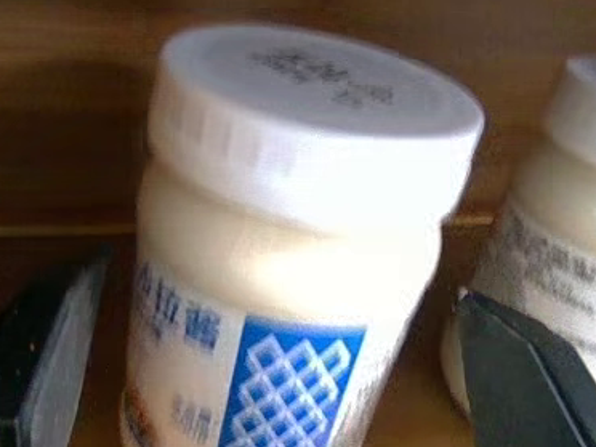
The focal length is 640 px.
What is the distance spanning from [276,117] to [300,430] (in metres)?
0.058

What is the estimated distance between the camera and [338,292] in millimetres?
101

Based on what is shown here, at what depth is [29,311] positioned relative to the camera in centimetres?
8.4

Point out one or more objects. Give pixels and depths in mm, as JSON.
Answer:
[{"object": "white bottle", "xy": [287, 281], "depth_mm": 99}]

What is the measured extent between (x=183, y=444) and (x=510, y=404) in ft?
0.200

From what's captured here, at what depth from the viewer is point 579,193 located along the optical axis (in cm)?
14.0

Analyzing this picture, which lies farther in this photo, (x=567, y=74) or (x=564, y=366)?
(x=567, y=74)

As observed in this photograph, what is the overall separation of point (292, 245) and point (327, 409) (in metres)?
0.036

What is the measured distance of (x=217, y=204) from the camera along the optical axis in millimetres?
98

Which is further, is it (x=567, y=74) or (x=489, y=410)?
(x=567, y=74)

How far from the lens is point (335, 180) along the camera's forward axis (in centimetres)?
9.3

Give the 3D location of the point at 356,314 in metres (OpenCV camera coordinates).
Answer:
(0.009, 0.015, 0.104)

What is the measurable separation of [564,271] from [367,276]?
63 mm

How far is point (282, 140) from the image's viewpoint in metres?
0.091

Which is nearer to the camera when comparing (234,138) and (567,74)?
(234,138)

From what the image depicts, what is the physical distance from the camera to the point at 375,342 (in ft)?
0.367

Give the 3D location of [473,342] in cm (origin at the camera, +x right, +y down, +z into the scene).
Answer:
(3.0, 2.0, 11.0)

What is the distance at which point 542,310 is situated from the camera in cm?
14.9
